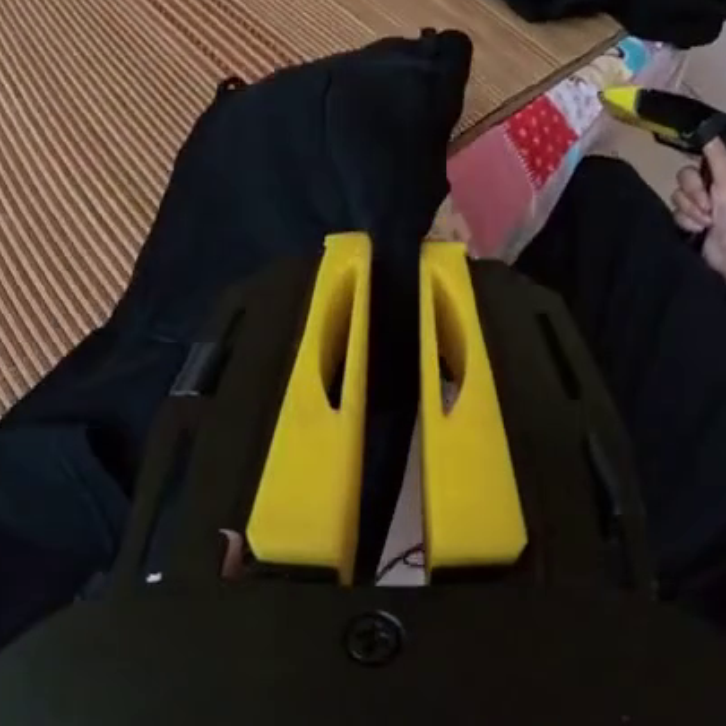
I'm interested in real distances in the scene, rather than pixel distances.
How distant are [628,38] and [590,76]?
9.33 inches

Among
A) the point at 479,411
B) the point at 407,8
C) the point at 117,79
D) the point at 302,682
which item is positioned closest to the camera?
the point at 302,682

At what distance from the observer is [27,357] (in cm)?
30.8

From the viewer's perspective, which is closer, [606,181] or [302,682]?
[302,682]

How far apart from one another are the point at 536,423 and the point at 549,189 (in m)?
0.541

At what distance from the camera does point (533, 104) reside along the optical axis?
0.543 metres

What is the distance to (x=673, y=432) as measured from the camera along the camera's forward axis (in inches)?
17.78

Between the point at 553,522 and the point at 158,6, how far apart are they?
0.614 meters

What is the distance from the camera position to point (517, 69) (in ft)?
1.862

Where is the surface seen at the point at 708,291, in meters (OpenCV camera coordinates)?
(0.382, -0.062, 0.479)

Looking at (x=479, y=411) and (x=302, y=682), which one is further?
(x=479, y=411)

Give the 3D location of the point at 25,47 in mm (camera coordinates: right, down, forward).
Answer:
(-353, -294, 382)

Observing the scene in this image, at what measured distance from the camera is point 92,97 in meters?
0.387

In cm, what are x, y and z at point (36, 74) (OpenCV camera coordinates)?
(-32.2, -25.4, 37.6)

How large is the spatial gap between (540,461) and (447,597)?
0.028 m

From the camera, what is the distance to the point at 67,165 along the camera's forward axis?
1.180 ft

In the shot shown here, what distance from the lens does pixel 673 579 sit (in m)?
0.401

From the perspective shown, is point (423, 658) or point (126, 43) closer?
point (423, 658)

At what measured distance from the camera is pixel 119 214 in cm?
36.1

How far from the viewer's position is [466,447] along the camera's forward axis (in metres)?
0.079

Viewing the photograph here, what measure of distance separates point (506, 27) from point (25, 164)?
644 millimetres

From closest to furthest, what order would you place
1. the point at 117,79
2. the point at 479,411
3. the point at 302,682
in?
the point at 302,682
the point at 479,411
the point at 117,79
